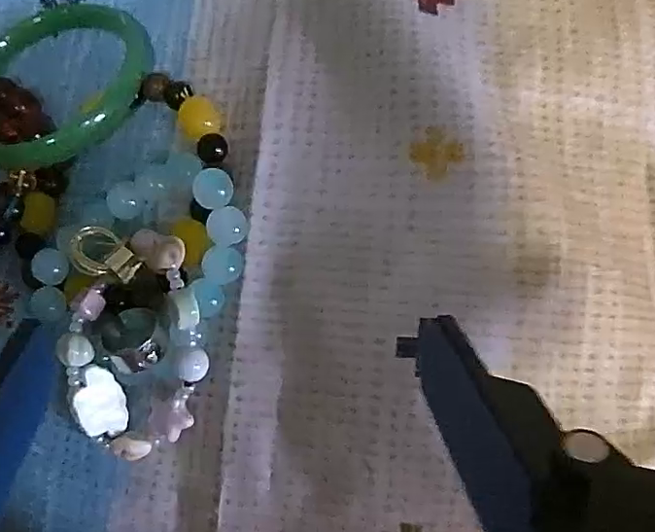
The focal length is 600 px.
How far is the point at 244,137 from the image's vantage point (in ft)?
0.59

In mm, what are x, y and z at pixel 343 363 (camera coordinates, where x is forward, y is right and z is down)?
(164, 5, 27)

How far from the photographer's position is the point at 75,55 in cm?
19.4

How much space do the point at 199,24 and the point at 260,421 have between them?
0.13m

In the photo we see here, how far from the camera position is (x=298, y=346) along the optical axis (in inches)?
6.55

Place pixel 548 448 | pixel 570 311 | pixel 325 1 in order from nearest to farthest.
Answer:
1. pixel 548 448
2. pixel 570 311
3. pixel 325 1

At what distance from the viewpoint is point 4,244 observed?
0.18 m

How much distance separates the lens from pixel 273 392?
16.5cm

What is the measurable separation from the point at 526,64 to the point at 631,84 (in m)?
0.04

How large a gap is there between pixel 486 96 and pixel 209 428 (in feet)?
0.42

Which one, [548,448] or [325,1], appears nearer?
[548,448]

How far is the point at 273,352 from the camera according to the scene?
0.17m

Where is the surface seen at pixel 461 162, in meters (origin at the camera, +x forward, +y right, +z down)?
(0.172, 0.040, -0.029)

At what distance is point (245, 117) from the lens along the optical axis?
0.597 ft

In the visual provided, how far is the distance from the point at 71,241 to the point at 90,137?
0.04 m

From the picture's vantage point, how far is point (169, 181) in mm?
174

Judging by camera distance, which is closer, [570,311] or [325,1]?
[570,311]

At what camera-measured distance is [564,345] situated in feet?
0.53

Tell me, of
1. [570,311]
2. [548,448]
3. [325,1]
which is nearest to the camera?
[548,448]

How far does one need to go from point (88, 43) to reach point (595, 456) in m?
0.20

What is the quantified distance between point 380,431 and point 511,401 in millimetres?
71

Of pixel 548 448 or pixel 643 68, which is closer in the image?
pixel 548 448

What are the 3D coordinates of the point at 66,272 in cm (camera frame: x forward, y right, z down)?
(17.0, -7.9, 0.4)
